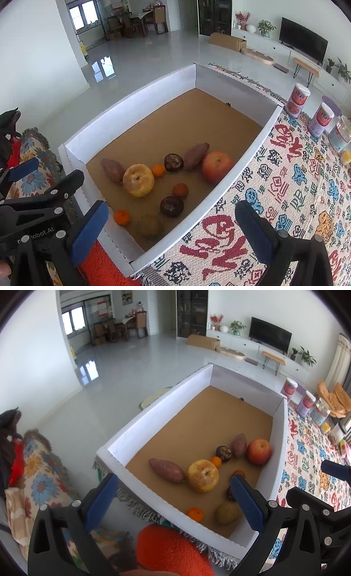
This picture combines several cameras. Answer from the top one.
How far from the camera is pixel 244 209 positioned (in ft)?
0.291

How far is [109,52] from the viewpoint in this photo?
8.729ft

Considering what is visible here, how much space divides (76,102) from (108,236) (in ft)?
6.245

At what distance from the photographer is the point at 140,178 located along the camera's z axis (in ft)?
0.891

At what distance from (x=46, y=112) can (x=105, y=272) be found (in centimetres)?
198.0

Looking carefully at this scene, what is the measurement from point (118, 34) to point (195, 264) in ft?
17.259

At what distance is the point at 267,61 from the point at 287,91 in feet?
2.572

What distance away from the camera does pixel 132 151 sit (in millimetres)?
369

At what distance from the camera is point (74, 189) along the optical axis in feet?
0.375

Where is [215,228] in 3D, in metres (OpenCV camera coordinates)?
(0.080, 0.165, 0.250)

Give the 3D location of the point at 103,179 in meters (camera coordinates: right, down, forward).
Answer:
(-0.174, 0.086, 0.325)

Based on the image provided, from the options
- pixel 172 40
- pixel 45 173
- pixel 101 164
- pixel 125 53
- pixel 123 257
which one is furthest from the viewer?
pixel 172 40

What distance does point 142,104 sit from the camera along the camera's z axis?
39.9 cm

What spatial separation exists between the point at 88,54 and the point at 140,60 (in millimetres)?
2373

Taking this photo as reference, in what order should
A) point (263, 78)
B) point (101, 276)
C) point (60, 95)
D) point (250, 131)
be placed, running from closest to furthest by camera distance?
1. point (101, 276)
2. point (250, 131)
3. point (60, 95)
4. point (263, 78)

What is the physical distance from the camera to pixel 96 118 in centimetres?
31.7

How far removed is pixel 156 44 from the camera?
8.531ft

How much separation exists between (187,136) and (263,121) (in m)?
0.230

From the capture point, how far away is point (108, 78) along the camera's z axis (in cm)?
180.9

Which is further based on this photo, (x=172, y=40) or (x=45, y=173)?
(x=172, y=40)

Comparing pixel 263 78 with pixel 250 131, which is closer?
pixel 250 131

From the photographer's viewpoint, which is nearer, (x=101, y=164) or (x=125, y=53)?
(x=101, y=164)

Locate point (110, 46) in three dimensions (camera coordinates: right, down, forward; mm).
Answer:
(-1659, -2601, 3100)
